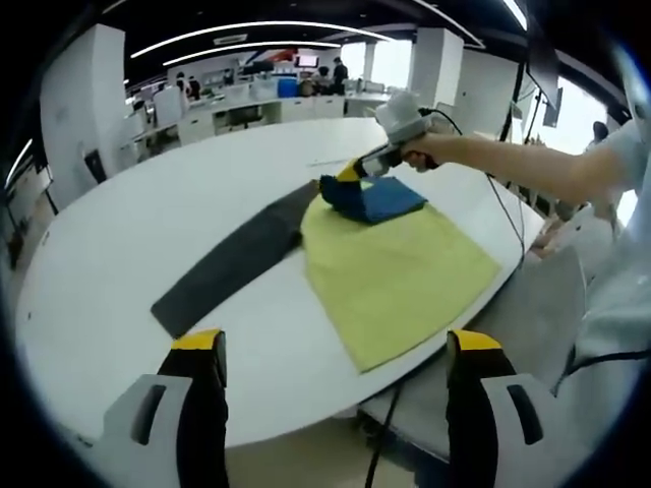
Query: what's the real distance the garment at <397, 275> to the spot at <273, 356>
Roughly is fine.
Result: The distance is about 23 cm.
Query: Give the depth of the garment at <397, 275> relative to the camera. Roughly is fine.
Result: The garment at <397, 275> sits about 34 cm away.
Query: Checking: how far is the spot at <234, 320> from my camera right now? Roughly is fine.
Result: 26 cm or so.
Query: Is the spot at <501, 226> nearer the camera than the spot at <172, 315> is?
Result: No
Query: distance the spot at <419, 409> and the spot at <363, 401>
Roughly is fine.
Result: Close to 7 cm.
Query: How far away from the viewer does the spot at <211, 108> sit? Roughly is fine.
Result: 177 cm, roughly.
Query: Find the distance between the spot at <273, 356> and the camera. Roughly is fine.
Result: Somewhere near 24 cm.
